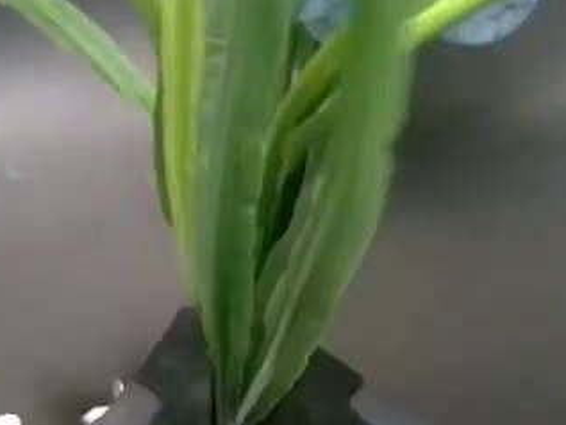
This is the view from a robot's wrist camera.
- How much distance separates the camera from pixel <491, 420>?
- Roughly 7.6 in.
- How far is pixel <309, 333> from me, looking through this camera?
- Its depth is about 3.4 in.
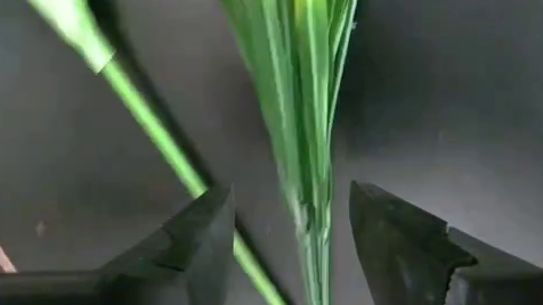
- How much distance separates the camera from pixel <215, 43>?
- Roughly 4.8 in.
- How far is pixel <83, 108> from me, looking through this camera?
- Its depth is about 5.6 in.
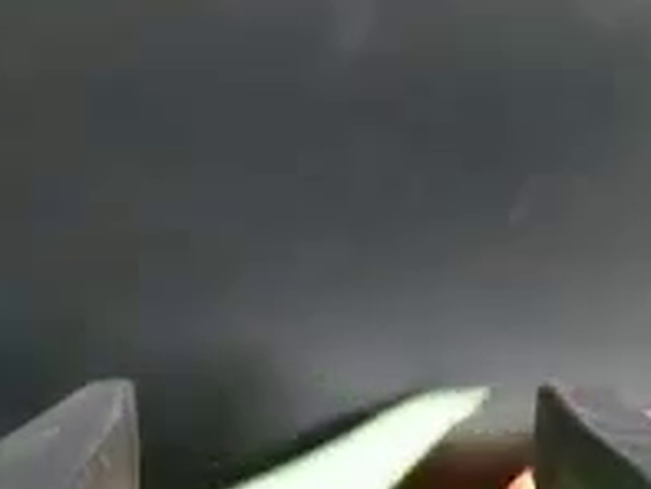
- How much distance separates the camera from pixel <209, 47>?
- Roughly 6.2 in.
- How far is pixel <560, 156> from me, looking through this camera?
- Its depth is about 6.9 in.
